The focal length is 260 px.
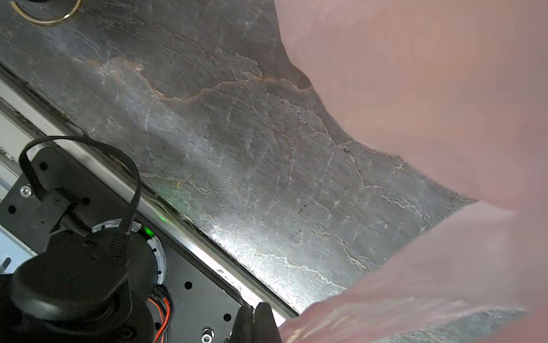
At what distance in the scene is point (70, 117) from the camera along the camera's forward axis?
19.6 cm

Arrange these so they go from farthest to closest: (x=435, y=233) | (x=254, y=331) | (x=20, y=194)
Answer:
(x=435, y=233), (x=20, y=194), (x=254, y=331)

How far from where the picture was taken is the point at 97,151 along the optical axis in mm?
198

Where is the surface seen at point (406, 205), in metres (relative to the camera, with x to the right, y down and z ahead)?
(0.111, 0.027, 0.228)

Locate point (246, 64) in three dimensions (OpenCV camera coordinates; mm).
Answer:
(-23, -80, 209)

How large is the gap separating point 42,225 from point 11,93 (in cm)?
10.2

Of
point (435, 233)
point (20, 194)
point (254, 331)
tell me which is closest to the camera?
point (254, 331)

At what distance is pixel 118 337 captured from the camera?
0.101m

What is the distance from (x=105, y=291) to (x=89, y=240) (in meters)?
0.033

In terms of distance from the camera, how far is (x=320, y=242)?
0.222 meters

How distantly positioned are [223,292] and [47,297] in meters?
0.136

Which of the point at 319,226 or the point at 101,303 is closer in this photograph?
the point at 101,303

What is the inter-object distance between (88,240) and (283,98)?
0.161 metres

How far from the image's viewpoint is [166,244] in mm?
199

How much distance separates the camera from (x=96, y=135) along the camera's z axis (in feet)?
0.650

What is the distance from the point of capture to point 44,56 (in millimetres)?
192

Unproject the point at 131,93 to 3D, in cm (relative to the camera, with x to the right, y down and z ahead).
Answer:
(-11.5, -5.8, 20.0)

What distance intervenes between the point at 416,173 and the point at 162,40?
0.232 meters

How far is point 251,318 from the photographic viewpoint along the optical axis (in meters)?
0.081

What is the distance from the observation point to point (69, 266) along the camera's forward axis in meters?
0.100

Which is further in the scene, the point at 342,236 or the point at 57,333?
the point at 342,236

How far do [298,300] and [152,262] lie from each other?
0.406 feet

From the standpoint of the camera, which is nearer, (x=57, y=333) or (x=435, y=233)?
(x=57, y=333)
